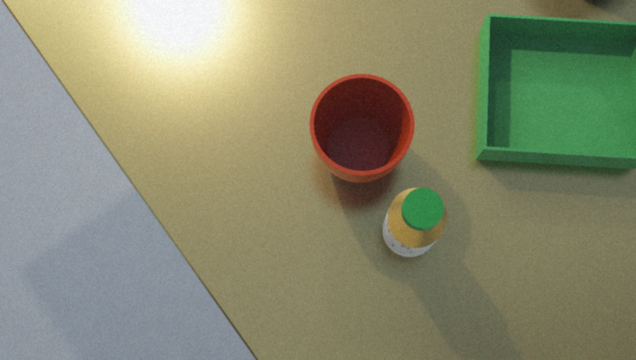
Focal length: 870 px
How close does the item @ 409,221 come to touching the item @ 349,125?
21 mm
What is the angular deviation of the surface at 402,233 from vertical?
22 degrees
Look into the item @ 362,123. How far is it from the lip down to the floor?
76 mm
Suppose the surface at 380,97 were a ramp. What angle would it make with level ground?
83 degrees
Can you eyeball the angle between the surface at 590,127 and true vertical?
90 degrees
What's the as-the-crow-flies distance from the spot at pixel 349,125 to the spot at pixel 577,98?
203 mm
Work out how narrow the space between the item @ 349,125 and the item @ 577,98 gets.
66 mm
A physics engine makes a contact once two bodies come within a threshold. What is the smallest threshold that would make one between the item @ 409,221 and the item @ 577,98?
67 mm
